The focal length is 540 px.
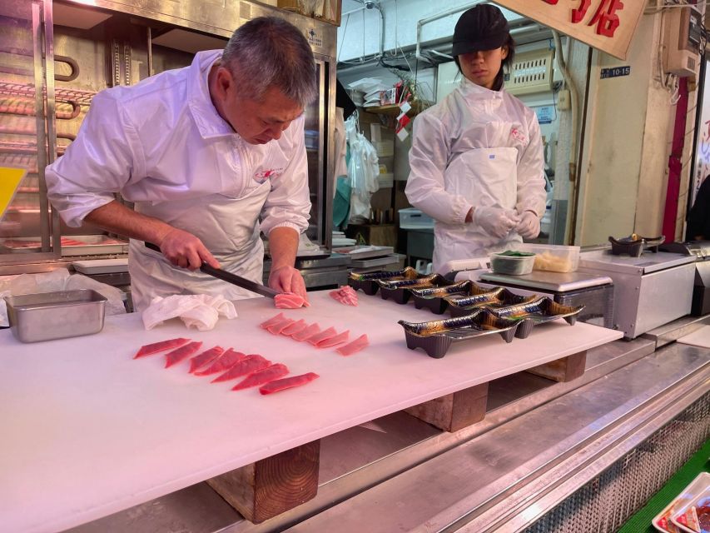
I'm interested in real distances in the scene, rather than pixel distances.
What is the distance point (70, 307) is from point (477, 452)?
3.19 ft

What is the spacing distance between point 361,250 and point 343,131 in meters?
1.13

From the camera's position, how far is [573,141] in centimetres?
434

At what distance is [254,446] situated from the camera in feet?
2.62

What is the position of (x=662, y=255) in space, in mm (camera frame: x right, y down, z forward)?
(1342, -49, 2352)

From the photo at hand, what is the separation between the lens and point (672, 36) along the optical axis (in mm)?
4027

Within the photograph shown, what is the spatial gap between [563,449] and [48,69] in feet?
10.2

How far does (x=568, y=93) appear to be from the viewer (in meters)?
4.38

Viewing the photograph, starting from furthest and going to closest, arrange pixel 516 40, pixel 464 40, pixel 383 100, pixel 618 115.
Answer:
pixel 383 100 > pixel 516 40 > pixel 618 115 > pixel 464 40

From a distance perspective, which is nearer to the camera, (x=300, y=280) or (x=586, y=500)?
(x=586, y=500)

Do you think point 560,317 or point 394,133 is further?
point 394,133

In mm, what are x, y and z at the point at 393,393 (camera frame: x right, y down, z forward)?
(73, 241, 1021)

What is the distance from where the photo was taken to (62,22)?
3453mm

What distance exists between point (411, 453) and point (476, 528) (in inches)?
7.7

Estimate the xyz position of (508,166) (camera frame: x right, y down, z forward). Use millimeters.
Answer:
(844, -545, 2947)

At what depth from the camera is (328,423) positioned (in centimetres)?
89

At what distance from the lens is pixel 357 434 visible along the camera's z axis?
1.13 m

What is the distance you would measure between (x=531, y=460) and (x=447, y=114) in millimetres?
2223

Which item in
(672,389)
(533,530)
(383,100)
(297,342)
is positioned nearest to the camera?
(533,530)

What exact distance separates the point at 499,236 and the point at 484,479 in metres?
1.92

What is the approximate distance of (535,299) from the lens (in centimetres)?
159

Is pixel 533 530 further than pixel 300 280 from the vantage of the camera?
No

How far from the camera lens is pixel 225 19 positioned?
3453mm
